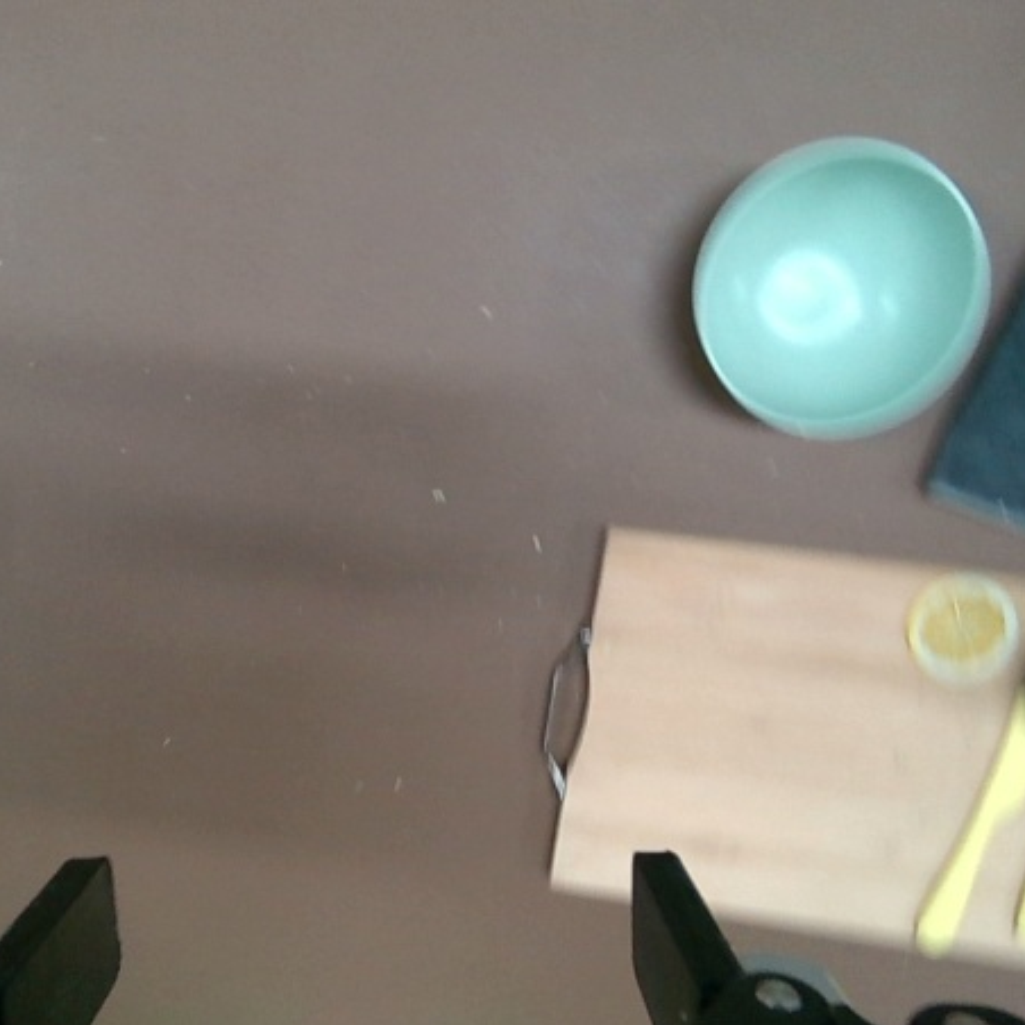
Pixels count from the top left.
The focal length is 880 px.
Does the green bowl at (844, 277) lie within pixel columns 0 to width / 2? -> no
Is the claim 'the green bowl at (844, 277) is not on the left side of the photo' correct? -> yes
